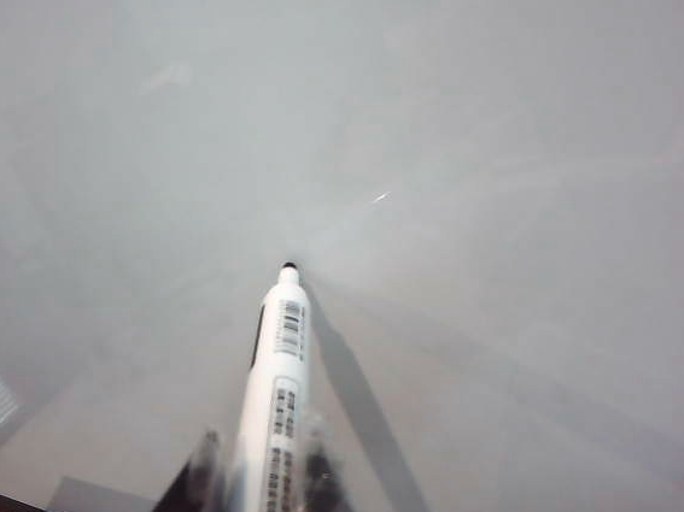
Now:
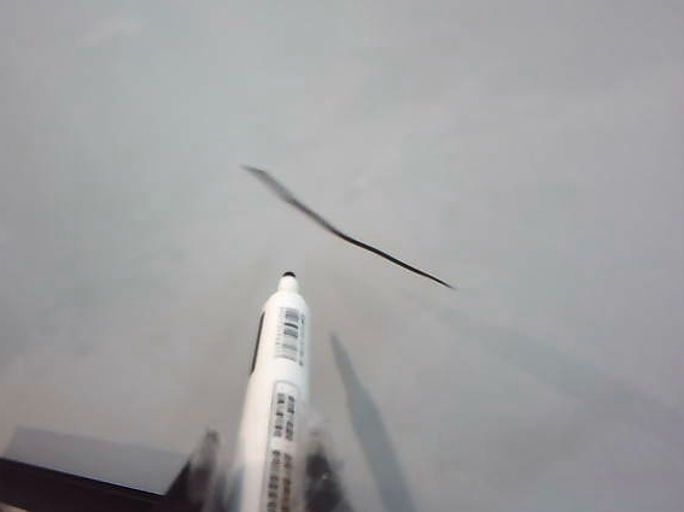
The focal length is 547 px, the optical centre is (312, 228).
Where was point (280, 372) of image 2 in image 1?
moved
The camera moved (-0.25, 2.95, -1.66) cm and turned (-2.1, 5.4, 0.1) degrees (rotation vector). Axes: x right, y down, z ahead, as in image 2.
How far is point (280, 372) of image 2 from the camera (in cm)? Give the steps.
In image 1: it moved, so can't triangulate
Depth by eye: about 12.3 cm
